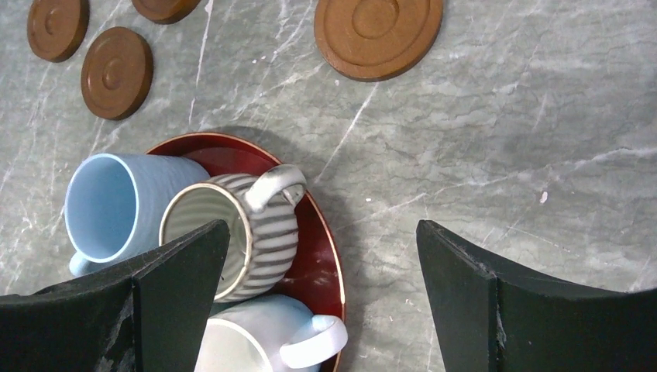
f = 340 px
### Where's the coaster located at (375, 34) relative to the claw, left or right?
Right, I think.

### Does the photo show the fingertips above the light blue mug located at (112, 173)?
No.

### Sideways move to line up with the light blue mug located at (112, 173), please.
Around 19.1 cm to the left.

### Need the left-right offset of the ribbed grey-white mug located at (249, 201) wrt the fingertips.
5.3 cm to the left to line up with the ribbed grey-white mug located at (249, 201).

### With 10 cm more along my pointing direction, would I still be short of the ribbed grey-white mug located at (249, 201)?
No

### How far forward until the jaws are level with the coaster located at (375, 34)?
Something like 19.7 cm.

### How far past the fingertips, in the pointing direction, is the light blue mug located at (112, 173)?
Around 11.5 cm forward.

